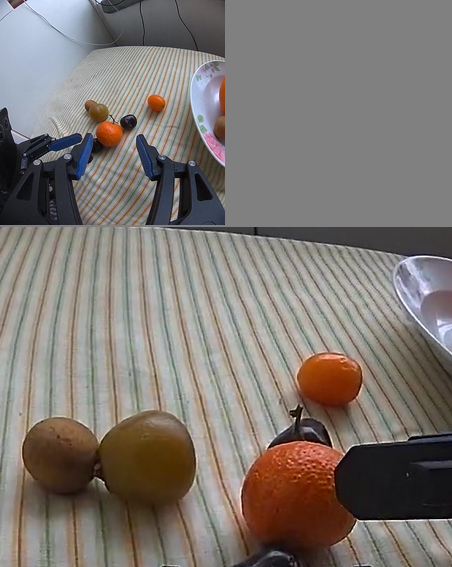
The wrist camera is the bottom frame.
the kumquat at <329, 380> width across ... 3.0 cm.
distance camera to the mandarin at <297, 493> ... 14.2 cm.
